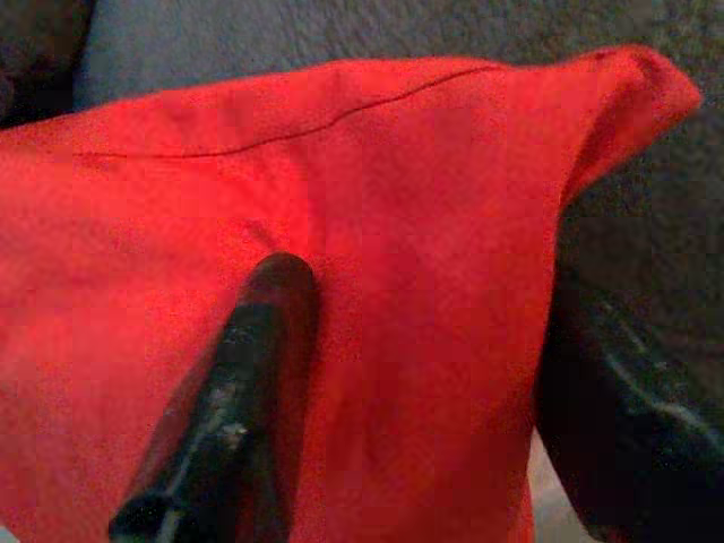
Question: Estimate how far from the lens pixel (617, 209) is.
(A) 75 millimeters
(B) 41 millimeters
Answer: (A)

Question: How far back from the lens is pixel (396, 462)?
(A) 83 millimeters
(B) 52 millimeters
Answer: (A)

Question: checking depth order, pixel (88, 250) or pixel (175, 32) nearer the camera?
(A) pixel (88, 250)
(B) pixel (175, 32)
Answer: (A)

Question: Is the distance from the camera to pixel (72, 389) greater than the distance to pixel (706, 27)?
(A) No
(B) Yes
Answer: (B)

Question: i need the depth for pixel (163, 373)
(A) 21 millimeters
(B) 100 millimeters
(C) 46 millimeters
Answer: (B)

